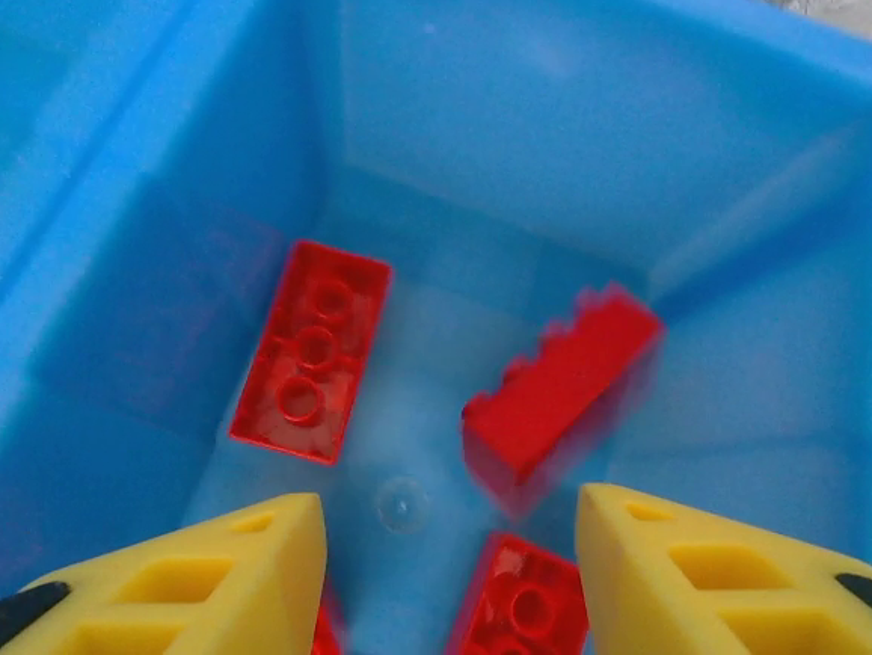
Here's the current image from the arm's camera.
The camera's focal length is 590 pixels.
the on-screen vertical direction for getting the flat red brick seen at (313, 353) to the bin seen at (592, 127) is up
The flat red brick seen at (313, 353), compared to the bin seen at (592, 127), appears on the left side in the image.
